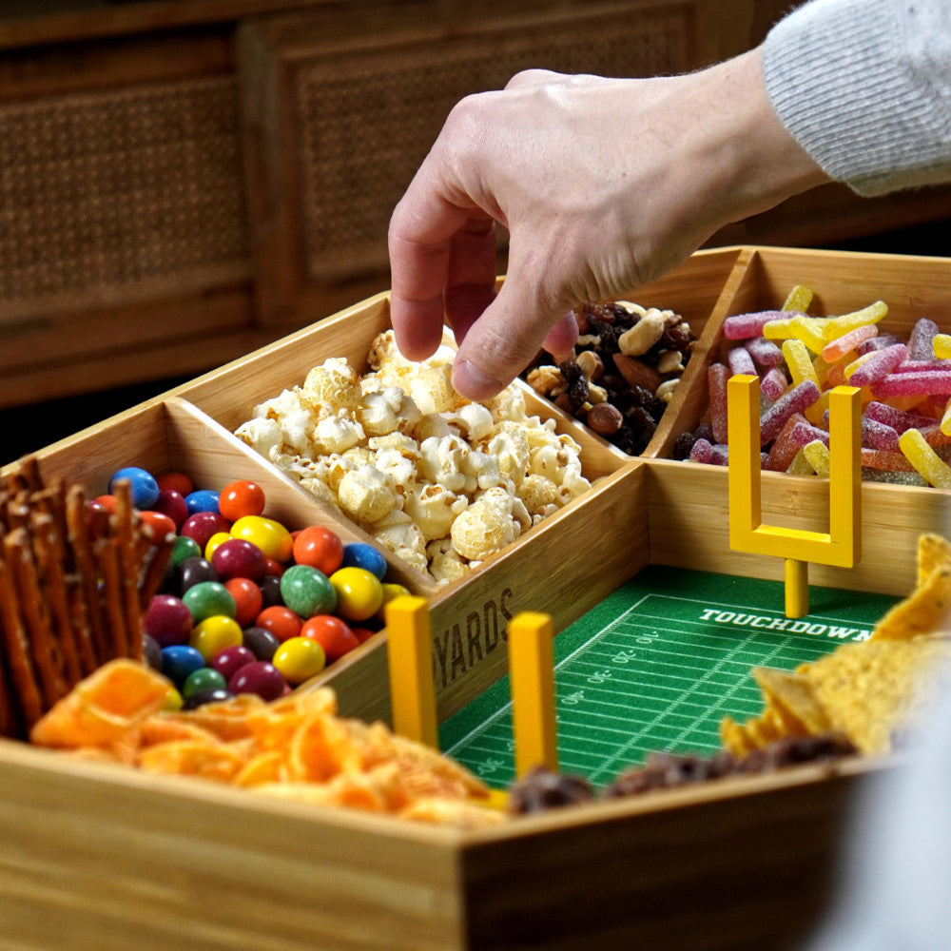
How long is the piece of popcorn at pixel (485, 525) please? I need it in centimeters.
About 2.7 centimeters.

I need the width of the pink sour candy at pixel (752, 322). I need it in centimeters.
About 1.0 centimeters.

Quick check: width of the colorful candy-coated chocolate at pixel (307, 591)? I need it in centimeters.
About 1.6 centimeters.

